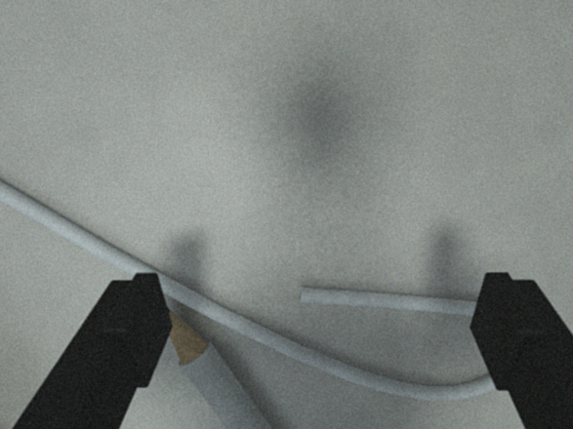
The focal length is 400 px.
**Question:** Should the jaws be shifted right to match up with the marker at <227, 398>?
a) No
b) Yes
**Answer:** a

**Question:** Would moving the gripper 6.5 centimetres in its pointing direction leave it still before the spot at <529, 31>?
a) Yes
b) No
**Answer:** a

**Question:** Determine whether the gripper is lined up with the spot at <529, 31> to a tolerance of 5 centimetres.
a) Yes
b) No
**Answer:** b

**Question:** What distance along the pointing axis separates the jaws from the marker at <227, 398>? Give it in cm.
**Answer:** 1.5 centimetres

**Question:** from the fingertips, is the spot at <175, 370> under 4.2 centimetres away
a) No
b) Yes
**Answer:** a

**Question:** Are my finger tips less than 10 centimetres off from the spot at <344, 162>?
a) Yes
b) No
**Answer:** a

